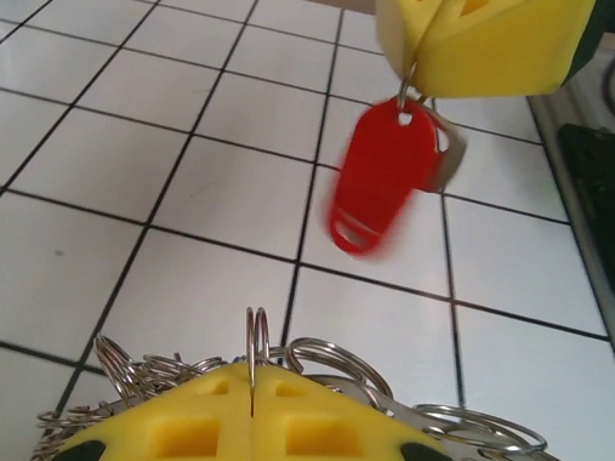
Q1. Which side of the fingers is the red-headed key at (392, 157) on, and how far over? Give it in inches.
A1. 1.4 inches to the right

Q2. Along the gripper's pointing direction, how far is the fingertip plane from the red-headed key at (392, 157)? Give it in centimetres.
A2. 4.5 centimetres

